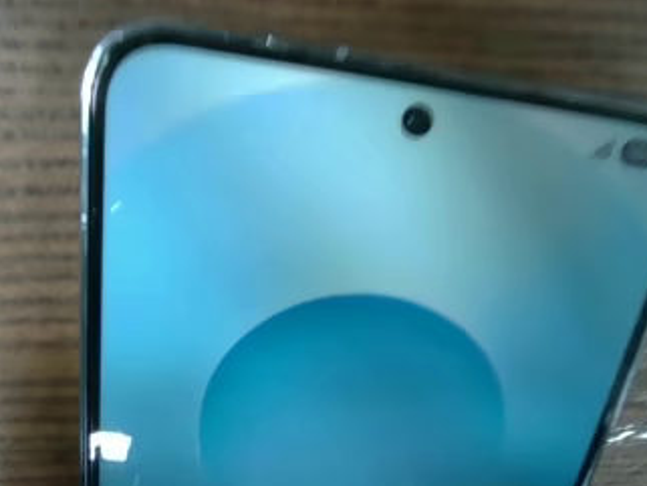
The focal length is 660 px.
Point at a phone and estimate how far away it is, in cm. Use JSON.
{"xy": [383, 234], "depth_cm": 8.1}
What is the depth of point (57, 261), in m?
0.08
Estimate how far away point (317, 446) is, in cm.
9.2
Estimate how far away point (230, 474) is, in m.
0.09
